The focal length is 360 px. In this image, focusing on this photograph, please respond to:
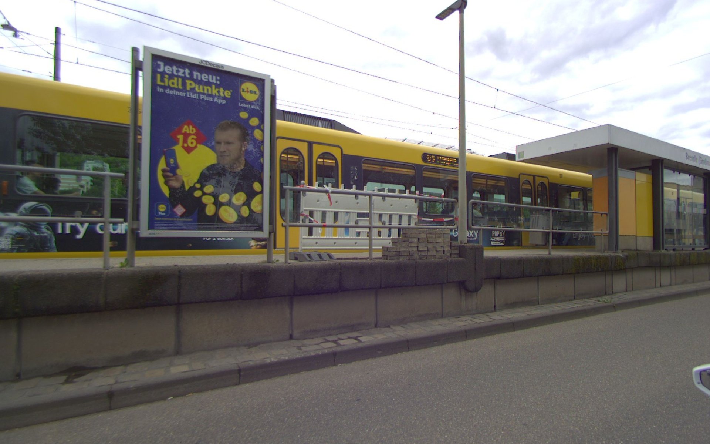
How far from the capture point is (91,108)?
17.8 feet

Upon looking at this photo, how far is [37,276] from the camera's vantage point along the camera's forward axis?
3.02m

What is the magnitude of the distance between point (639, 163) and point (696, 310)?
5.29 m

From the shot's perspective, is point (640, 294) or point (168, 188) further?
point (640, 294)

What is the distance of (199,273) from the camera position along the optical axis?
3.67 metres

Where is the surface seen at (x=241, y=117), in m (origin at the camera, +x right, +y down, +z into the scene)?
(-1.32, -1.18, 4.15)

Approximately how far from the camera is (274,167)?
425cm

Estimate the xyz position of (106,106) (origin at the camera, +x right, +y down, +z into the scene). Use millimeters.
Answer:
(-3794, -1718, 5495)

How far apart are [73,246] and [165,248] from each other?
1180 millimetres

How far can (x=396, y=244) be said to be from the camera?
16.8 ft

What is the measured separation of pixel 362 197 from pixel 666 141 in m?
9.17

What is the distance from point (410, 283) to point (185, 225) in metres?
3.03

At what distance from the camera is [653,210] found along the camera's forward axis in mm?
9615

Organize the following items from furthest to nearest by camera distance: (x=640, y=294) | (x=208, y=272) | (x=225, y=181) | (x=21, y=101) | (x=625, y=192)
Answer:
(x=625, y=192) > (x=640, y=294) > (x=21, y=101) > (x=225, y=181) > (x=208, y=272)

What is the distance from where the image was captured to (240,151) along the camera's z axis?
4128 mm

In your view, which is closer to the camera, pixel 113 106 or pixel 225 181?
pixel 225 181

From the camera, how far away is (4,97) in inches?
193

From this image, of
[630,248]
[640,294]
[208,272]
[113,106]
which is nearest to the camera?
[208,272]

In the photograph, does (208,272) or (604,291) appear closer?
(208,272)

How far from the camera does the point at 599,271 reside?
7927 millimetres

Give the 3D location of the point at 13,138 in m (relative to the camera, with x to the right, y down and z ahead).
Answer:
(-4.72, -1.14, 4.99)

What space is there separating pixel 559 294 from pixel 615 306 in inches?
39.3

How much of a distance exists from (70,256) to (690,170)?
15719 mm
